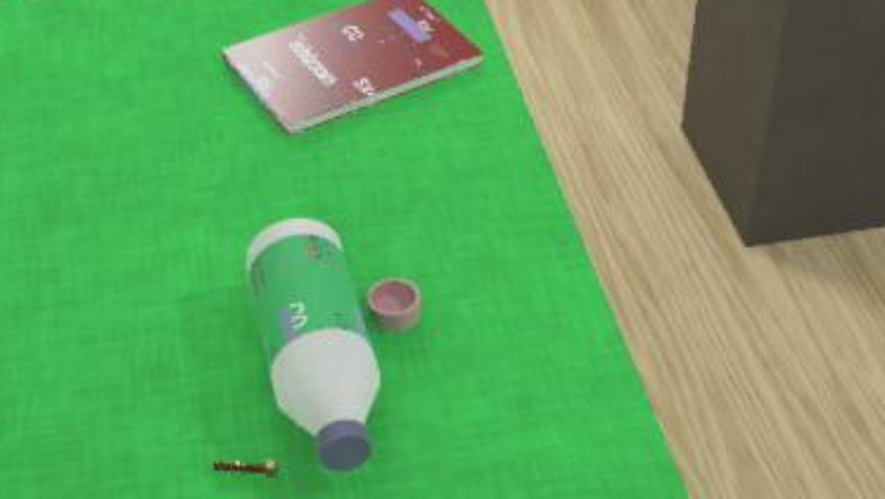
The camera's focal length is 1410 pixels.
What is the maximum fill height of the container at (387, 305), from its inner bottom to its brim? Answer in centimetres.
About 1.2 cm

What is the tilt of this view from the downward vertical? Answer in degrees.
About 48°

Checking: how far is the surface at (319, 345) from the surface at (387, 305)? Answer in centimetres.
About 11.5 cm

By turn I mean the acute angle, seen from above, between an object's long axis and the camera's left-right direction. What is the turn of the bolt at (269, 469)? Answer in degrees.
About 5°

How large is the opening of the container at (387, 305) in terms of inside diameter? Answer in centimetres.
About 3.0 cm

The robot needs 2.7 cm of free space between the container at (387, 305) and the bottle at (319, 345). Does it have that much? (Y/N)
N

